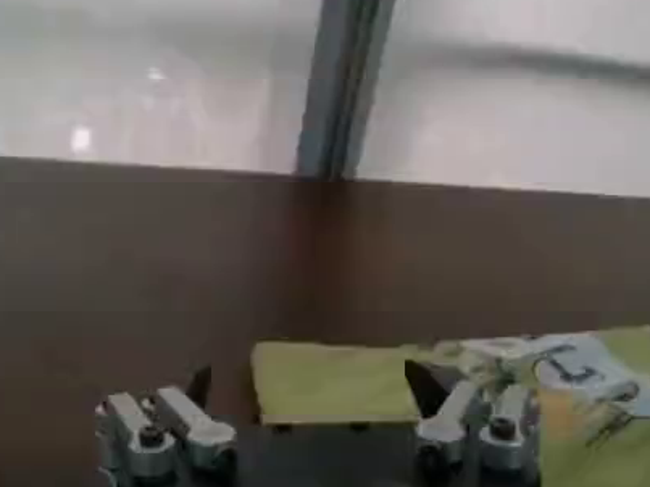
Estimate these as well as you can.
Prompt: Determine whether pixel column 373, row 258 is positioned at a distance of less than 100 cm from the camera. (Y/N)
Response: Y

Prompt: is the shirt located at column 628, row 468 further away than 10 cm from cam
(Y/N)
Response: Y

